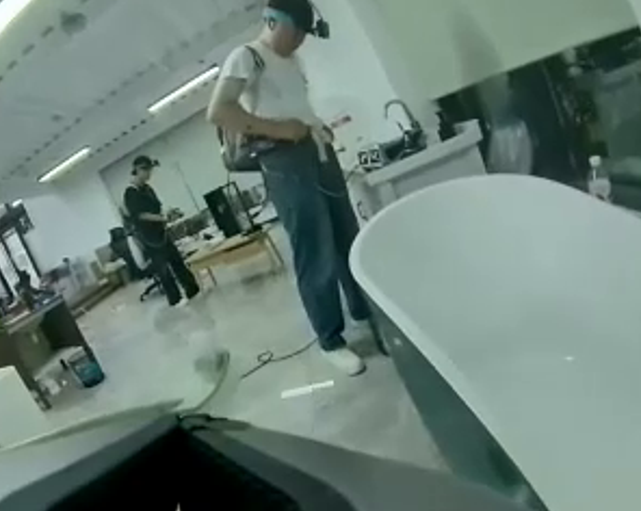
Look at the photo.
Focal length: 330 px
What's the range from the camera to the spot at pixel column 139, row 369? About 2.14 metres.
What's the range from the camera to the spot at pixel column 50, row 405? About 1.83 metres.
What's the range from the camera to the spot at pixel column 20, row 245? About 3.23 metres.
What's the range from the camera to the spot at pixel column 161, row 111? About 3.99 metres.
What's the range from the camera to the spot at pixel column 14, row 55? About 1.67 metres.
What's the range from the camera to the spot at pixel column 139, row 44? About 2.89 metres.
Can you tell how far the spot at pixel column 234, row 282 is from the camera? About 3.49 metres.
